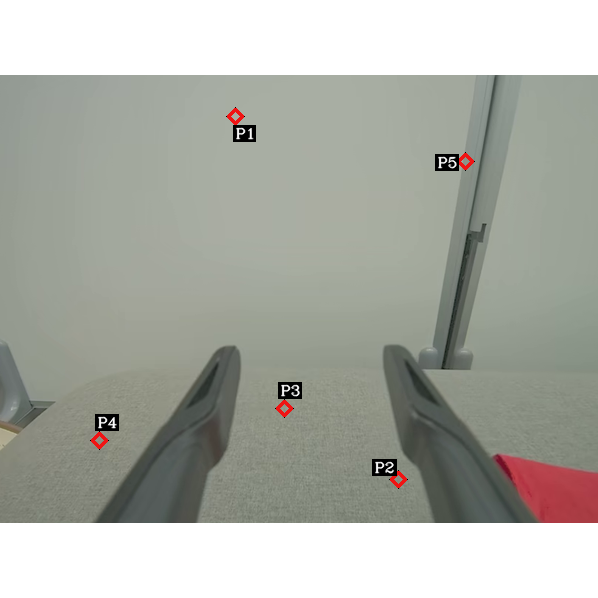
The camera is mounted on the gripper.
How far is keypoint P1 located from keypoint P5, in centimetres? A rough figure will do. 41 cm
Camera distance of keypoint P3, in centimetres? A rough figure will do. 37 cm
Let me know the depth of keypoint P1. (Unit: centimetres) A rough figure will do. 65 cm
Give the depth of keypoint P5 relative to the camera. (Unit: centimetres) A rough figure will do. 65 cm
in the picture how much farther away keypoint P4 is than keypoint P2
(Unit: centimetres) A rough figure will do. 7 cm
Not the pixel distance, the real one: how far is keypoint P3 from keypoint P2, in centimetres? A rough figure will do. 14 cm
